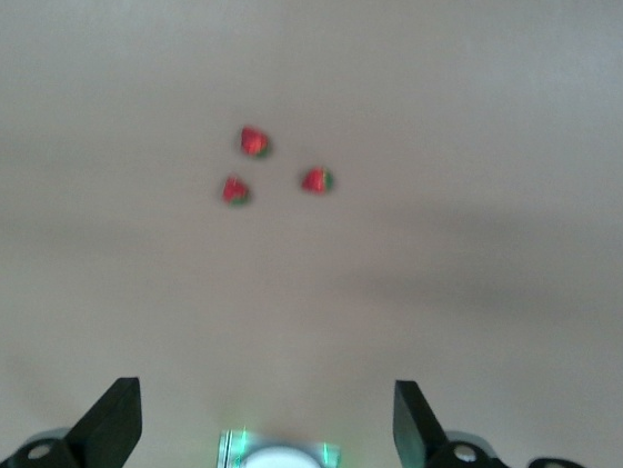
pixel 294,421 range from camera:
0.663 meters.
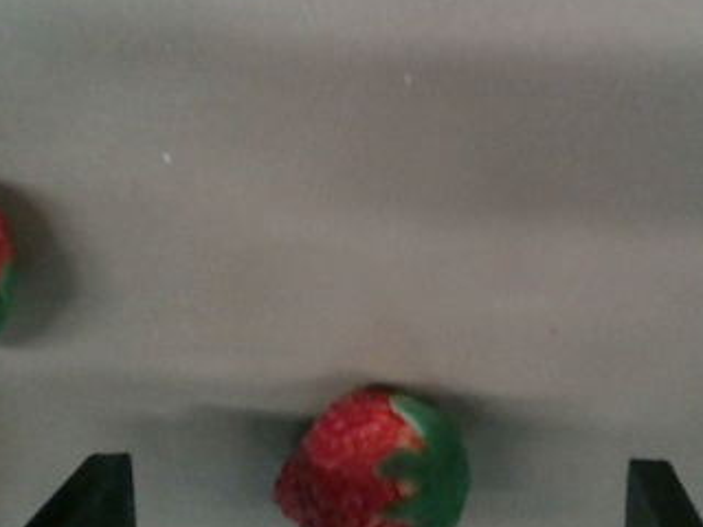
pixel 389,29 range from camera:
0.144 meters.
